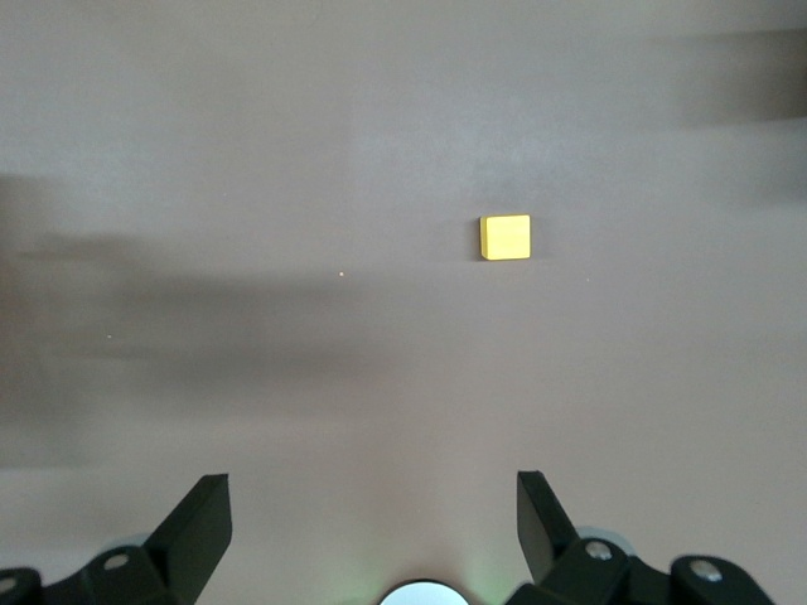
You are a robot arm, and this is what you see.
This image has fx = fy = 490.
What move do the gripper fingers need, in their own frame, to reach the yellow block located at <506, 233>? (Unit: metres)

right: 0.129, up: 0.094 and forward: 0.408

